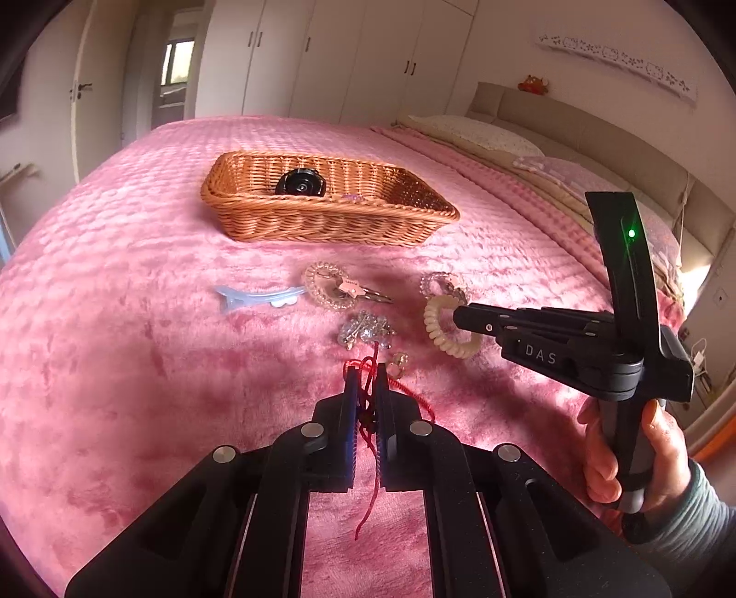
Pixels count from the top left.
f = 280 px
| farther object (point (535, 332) | the wicker basket seen at (257, 221)) | The wicker basket seen at (257, 221). |
| direct distance point (235, 158)–the wicker basket seen at (257, 221) | 0.163m. |
| closest to lens, point (534, 229) or point (484, 403) | Point (484, 403). |
| farther from lens, point (175, 313) or point (264, 466) | Point (175, 313). |
| sensor-to-point (235, 158) distance | 0.323m. |
